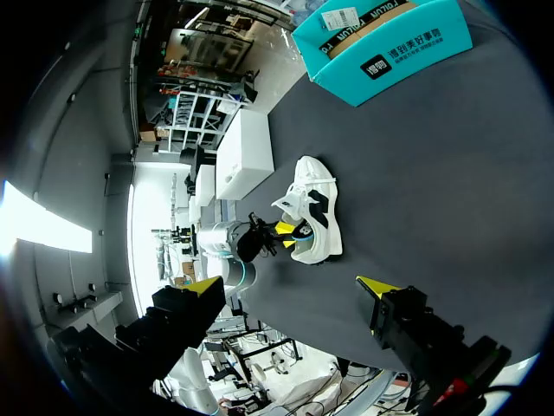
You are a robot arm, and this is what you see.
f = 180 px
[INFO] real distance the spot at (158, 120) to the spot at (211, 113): 1.34 m.
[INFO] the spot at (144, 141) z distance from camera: 3.70 m.
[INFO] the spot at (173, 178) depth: 3.55 m.
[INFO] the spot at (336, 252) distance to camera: 0.43 m.
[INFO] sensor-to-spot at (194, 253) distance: 3.52 m.
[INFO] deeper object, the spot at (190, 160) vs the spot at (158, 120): The spot at (190, 160).
